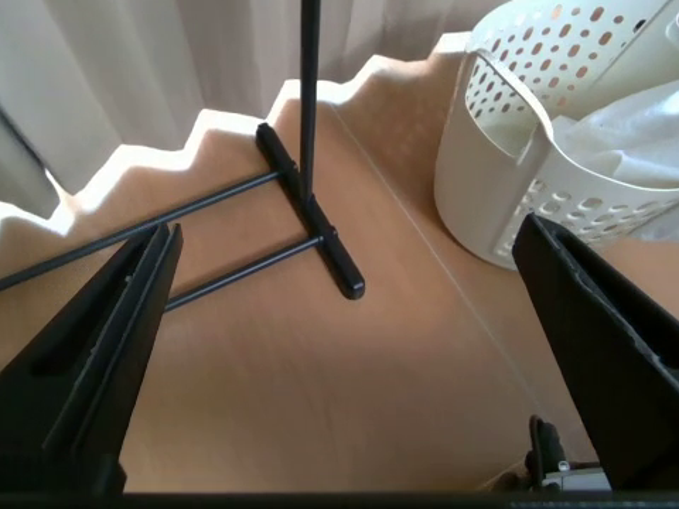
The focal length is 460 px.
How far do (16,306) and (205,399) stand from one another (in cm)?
38.3

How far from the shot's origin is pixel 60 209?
2.846 feet

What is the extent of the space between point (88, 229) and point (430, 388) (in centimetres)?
68.9

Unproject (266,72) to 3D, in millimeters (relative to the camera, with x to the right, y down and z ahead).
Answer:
(-139, -344, 870)

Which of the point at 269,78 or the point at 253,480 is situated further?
the point at 269,78

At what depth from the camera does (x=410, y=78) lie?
1.11 meters

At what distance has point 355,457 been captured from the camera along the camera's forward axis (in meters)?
0.72

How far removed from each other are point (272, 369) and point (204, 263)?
0.773 feet

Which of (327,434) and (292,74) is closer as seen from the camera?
(327,434)

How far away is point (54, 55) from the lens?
67.1 centimetres

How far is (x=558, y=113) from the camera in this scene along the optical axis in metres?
0.94

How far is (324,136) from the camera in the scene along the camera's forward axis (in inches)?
39.75

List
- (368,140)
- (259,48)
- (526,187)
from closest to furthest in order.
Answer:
(526,187)
(259,48)
(368,140)

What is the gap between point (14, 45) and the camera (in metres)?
0.61

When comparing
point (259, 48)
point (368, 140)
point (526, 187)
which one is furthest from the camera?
point (368, 140)

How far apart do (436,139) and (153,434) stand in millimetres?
797

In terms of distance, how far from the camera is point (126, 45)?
68.8 cm

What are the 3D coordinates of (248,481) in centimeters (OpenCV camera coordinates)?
(-13.7, 33.9, 68.4)

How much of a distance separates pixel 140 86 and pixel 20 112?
0.19 m

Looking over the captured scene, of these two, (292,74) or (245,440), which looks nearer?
(245,440)

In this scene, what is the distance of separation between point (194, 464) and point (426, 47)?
970mm

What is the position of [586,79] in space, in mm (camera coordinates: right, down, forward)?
(455, -324, 883)

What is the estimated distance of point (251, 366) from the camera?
766 millimetres
